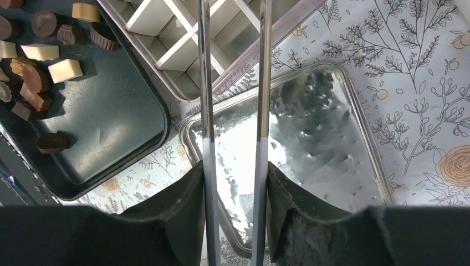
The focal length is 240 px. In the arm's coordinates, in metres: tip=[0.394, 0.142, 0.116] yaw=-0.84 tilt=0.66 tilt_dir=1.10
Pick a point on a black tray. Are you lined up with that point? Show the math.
Black tray: pixel (108, 113)
Going straight down, the gripper lands at: (265, 126)
Error right in the image ≈ -0.202 m
Error up in the image ≈ 0.007 m
Image right, in the arm's axes = (cos(yaw), sin(yaw)) = (cos(-0.84), sin(-0.84)) = (0.667, -0.745)
Image up, in the arm's axes = (-sin(yaw), cos(yaw)) = (0.745, 0.667)
Move = error right × image right + error up × image up = -0.202 × (0.667, -0.745) + 0.007 × (0.745, 0.667) = (-0.130, 0.155) m
Goal = tip + move = (0.394, 0.142) + (-0.130, 0.155) = (0.264, 0.297) m
Length of the move = √((-0.130)² + 0.155²) = 0.202 m
Lined up (within 0.02 m)? 0.202 ≥ 0.02, so no
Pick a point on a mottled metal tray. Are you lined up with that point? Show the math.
Mottled metal tray: pixel (323, 152)
Going straight down, the gripper lands at: (265, 126)
Error right in the image ≈ 0.060 m
Error up in the image ≈ -0.023 m
Image right, in the arm's axes = (cos(yaw), sin(yaw)) = (cos(-0.84), sin(-0.84)) = (0.667, -0.745)
Image up, in the arm's axes = (-sin(yaw), cos(yaw)) = (0.745, 0.667)
Move = error right × image right + error up × image up = 0.060 × (0.667, -0.745) + (-0.023) × (0.745, 0.667) = (0.023, -0.060) m
Goal = tip + move = (0.394, 0.142) + (0.023, -0.060) = (0.417, 0.082) m
Length of the move = √(0.023² + (-0.060)²) = 0.064 m
Lined up (within 0.02 m)? 0.064 ≥ 0.02, so no
